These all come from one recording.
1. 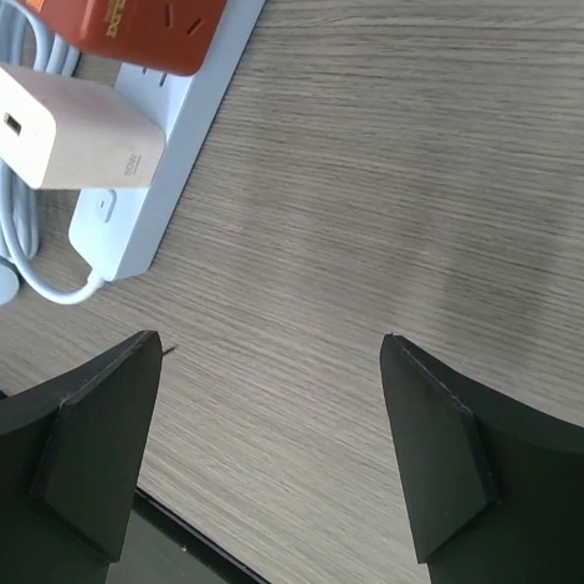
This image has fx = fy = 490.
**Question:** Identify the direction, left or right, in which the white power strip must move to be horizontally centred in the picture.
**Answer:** Right

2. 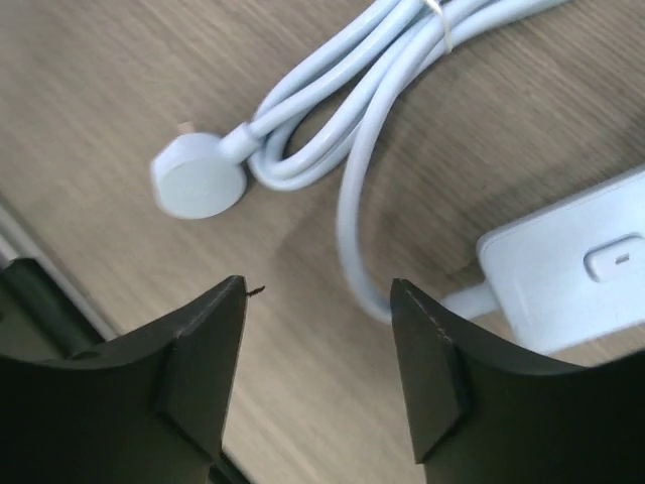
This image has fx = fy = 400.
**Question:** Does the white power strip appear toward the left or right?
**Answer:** Right

